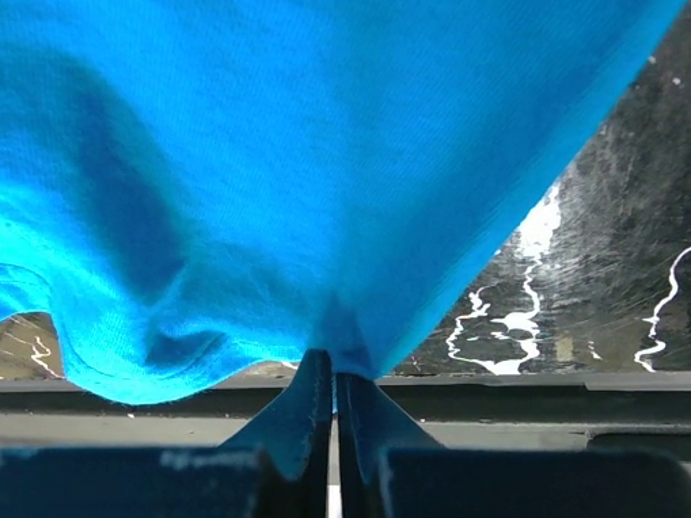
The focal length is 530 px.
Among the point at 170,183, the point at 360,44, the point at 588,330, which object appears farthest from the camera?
the point at 588,330

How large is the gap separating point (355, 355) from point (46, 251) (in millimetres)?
70

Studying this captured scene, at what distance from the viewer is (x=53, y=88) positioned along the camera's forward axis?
78 mm

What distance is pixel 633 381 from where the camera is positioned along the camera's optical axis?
177mm

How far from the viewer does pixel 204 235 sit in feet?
0.34

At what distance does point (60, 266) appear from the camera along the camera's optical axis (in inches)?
4.25

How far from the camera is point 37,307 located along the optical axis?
139 millimetres

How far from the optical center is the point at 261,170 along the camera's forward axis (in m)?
0.09

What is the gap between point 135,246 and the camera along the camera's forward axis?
10.1cm

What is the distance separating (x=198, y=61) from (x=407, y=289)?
0.193 ft

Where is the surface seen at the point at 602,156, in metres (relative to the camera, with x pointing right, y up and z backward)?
(0.038, 0.015, -0.080)

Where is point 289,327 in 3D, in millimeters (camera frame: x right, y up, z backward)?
(-13, -16, -127)

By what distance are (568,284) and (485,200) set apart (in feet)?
0.11

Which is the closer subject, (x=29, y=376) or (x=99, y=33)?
(x=99, y=33)

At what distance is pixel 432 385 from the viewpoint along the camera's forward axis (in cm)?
20.3

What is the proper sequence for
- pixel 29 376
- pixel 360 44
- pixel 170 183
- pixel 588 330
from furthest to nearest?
pixel 29 376, pixel 588 330, pixel 170 183, pixel 360 44

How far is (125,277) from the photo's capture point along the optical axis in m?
0.11

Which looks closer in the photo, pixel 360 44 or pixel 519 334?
pixel 360 44

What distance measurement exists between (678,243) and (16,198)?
11.4cm

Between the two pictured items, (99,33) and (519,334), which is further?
(519,334)

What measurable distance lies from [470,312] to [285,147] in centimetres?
6.3

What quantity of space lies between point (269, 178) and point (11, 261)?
7.4 centimetres

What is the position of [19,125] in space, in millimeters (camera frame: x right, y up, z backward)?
(-49, 20, -80)
